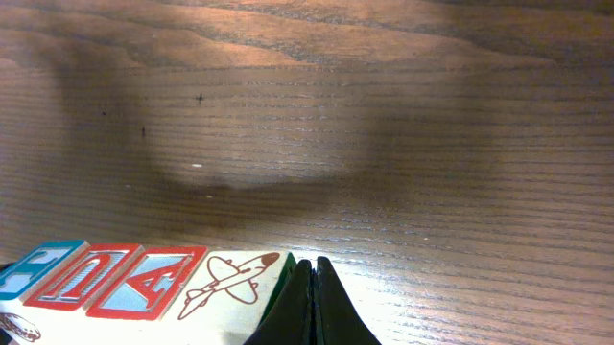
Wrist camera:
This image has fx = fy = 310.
[INFO] the airplane drawing seen at (235, 279) or the point at (400, 103) farther away: the point at (400, 103)
[INFO] the point at (117, 76) distance from viewpoint: 175 mm
[INFO] larger camera distance the point at (248, 97) or the point at (59, 130): the point at (59, 130)
[INFO] lens-to-point at (389, 261) distance: 141 mm
[INFO] distance camera to the point at (271, 51): 156 mm
[INFO] real distance the point at (59, 130) to the airplane drawing seen at (235, 279): 163 mm
[INFO] camera range to the point at (477, 292): 133 mm
